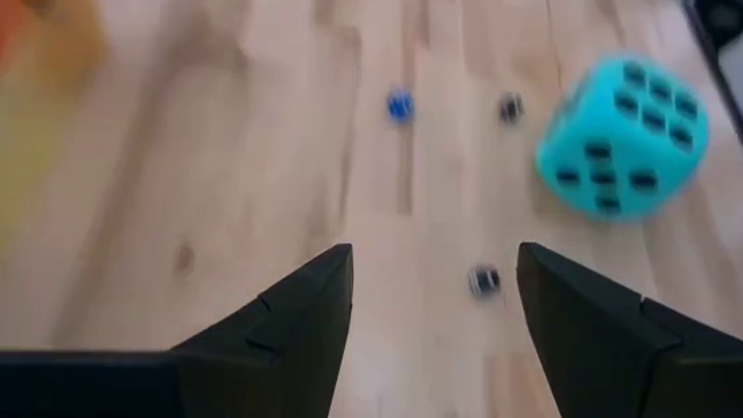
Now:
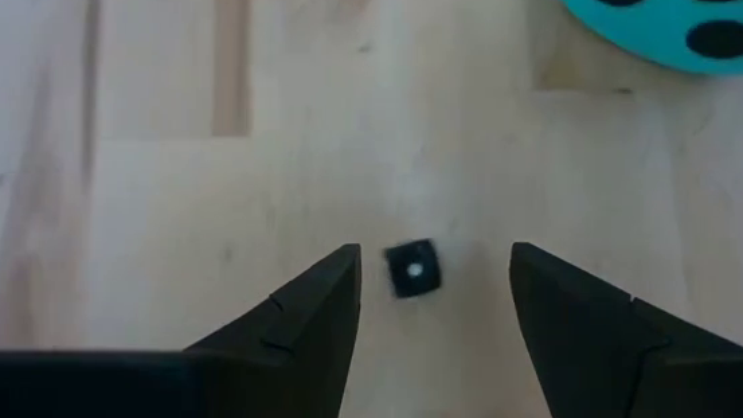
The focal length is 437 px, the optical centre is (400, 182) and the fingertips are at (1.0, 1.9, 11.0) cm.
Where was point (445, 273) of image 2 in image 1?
[501, 286]
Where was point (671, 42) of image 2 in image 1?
[589, 204]
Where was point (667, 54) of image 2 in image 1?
[588, 209]
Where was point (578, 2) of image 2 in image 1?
[551, 182]
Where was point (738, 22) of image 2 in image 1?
[613, 199]
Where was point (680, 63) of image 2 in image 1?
[594, 214]
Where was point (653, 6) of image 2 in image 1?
[581, 187]
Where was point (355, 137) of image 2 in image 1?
[456, 223]
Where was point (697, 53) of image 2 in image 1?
[601, 210]
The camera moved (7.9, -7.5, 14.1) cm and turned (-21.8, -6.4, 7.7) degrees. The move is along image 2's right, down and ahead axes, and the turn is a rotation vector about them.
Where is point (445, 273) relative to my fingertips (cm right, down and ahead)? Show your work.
In image 1: (501, 286)
Lens distortion: small
With the camera's turn undone = (501, 286) rotated by (21.8, 6.4, -7.7) degrees = (555, 100)
Disparity in y = 100 - 273 = -173 px
Pixels from centre = 100 - 182 = -82 px
Depth = (focal length · move down - pixels from centre · move ahead) / disparity = (437 · (-7.5) - (-82) · 14.1) / (-173) = (-3277.5 - (-1156.2)) / (-173) = -2121.3 / (-173) = 12.3 cm
Right of the camera = (x - centre x) · depth / focal length = (445 - 400) · 12.3 / 437 = 1.3 cm
Down from the camera = (y - centre y) · depth / focal length = (273 - 182) · 12.3 / 437 = 2.6 cm
Offset = (right, down, depth) - fingertips = (1.3, 2.6, 12.3) - (1.0, 1.9, 11.0) = (0.3, 0.7, 1.3) cm
Between the fingers? maybe
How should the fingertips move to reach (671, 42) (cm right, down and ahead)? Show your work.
In image 1: (589, 204)
Lens distortion: small
With the camera's turn undone = (589, 204) rotated by (21.8, 6.4, -7.7) degrees = (656, -5)
Disparity in y = -5 - 42 = -47 px
Pixels from centre = -5 - 182 = -187 px
Depth = (focal length · move down - pixels from centre · move ahead) / disparity = (437 · (-7.5) - (-187) · 14.1) / (-47) = (-3277.5 - (-2636.7)) / (-47) = -640.8 / (-47) = 13.6 cm
Right of the camera = (x - centre x) · depth / focal length = (671 - 400) · 13.6 / 437 = 8.4 cm
Down from the camera = (y - centre y) · depth / focal length = (42 - 182) · 13.6 / 437 = -4.4 cm
Offset = (right, down, depth) - fingertips = (8.4, -4.4, 13.6) - (1.0, 1.9, 11.0) = (7.4, -6.3, 2.6) cm
Between the fingers? no
